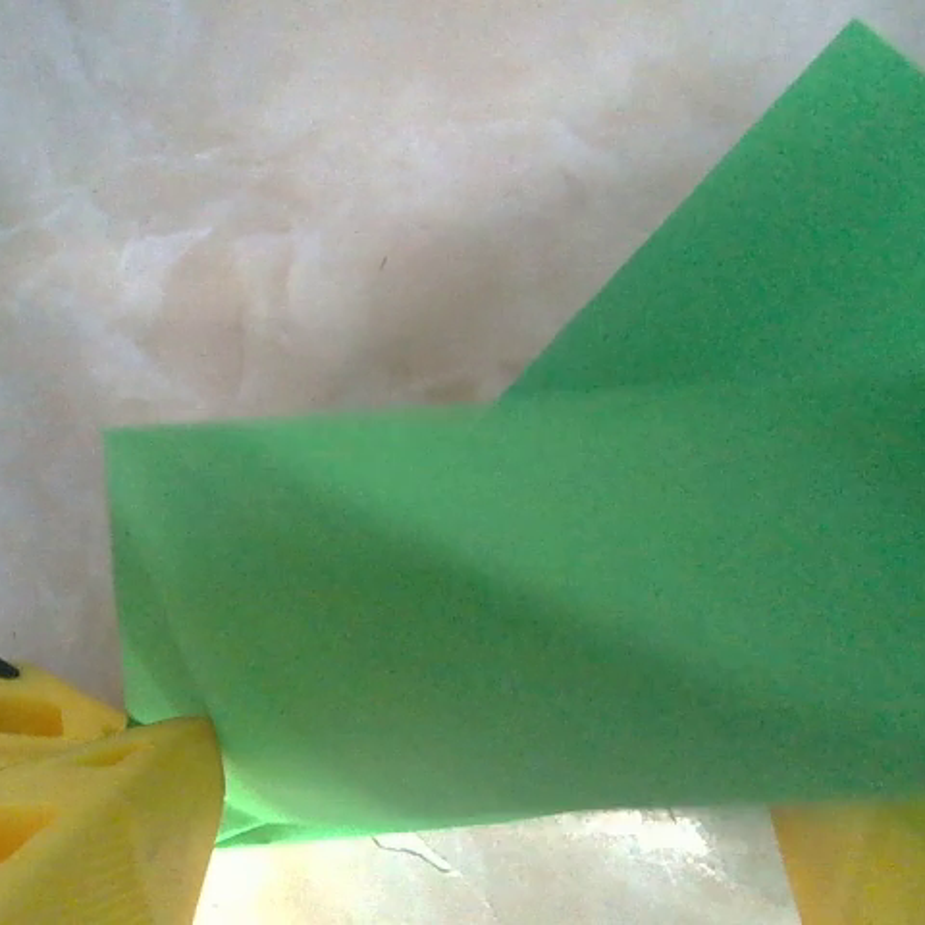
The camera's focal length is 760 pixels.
Aligning the TCP with the green paper at pixel (769, 544) requires a shift to the right.
In the end effector frame, the vertical misalignment between the approach axis and the green paper at pixel (769, 544) is 30 millimeters up.
